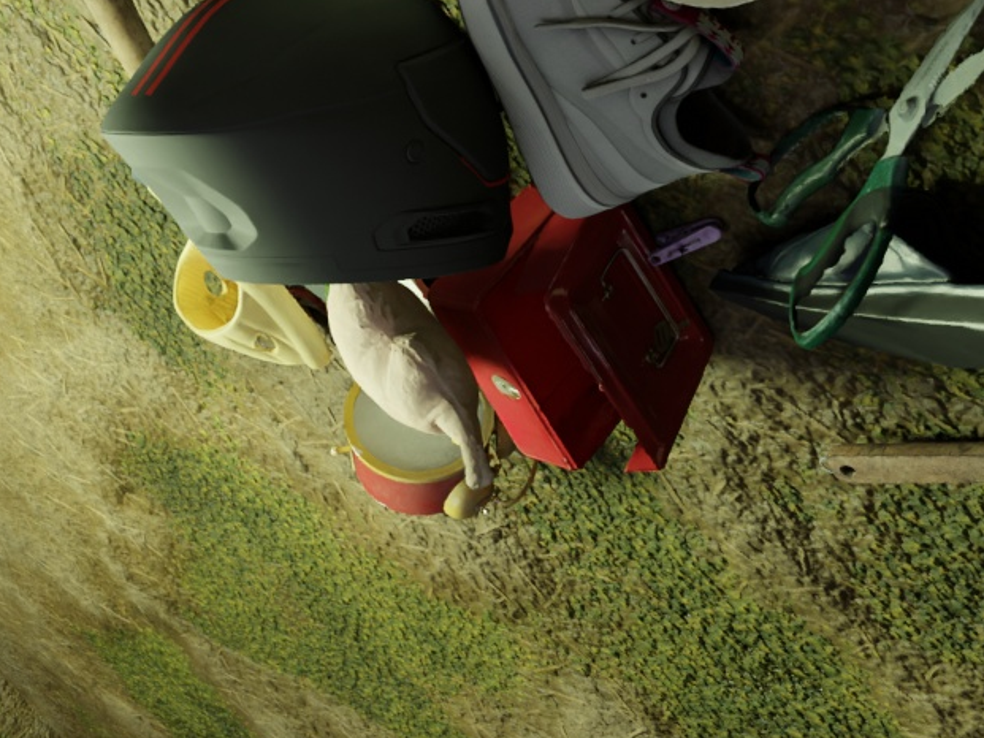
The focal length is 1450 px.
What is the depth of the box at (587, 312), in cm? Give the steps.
Endpoints: (511, 205), (670, 451)
Actual size ≈ 19.0 cm
Apparent size = √((670 - 511)² + (451 - 205)²) = 293 px
Depth = focal length · actual size / apparent size = 1450 · 19.0 / 293 = 94.0 cm
